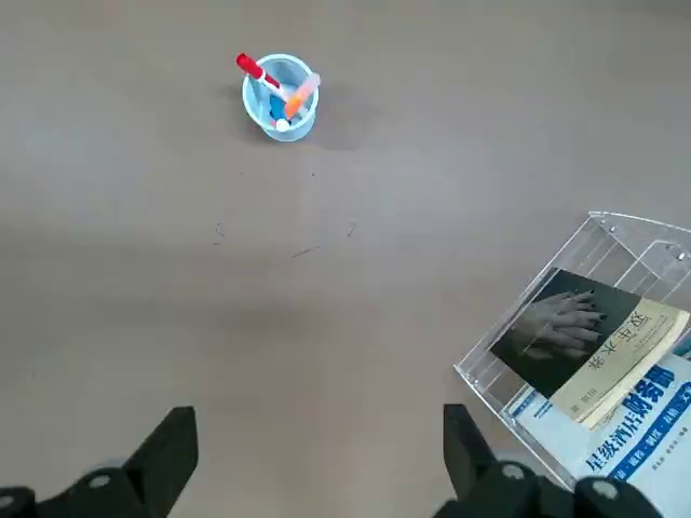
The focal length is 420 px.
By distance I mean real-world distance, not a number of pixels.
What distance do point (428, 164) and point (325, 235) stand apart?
0.181m

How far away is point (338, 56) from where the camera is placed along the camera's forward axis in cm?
58.3

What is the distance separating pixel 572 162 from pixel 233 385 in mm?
607

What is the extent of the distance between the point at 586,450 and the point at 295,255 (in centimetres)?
43.4

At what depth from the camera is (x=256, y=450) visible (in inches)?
25.62

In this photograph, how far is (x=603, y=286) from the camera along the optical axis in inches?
21.21

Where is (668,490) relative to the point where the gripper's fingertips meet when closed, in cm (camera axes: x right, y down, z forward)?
(30.4, 15.6, 22.7)

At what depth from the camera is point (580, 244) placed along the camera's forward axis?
0.628m

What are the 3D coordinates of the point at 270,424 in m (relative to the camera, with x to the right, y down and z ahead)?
(-0.119, 0.254, 0.646)

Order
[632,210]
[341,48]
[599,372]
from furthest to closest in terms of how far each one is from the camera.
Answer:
1. [632,210]
2. [341,48]
3. [599,372]

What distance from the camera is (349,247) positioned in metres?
0.616

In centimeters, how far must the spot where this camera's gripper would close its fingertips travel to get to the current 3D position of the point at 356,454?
56.2

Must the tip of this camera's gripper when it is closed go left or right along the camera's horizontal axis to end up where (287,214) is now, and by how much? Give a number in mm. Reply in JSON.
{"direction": "left", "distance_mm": 77}

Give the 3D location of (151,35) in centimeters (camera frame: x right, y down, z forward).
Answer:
(-26.9, -31.1, 57.1)

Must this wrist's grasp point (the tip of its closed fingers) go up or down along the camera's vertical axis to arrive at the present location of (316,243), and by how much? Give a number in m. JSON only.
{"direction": "up", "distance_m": 0.080}

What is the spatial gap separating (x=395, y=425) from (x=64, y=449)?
51.3 cm

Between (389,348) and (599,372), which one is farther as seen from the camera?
(389,348)

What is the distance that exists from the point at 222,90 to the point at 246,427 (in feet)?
1.650

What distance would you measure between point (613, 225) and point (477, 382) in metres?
0.314

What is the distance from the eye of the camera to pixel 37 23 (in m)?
0.564

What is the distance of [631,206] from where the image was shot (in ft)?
2.043

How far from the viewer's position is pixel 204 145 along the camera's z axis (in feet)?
1.939

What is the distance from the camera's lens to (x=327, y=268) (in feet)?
2.030

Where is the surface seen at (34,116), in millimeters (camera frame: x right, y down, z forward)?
(-436, -202, 578)

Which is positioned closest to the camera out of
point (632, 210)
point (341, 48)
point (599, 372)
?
point (599, 372)

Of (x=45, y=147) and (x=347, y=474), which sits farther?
(x=347, y=474)

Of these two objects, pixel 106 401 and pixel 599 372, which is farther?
pixel 106 401
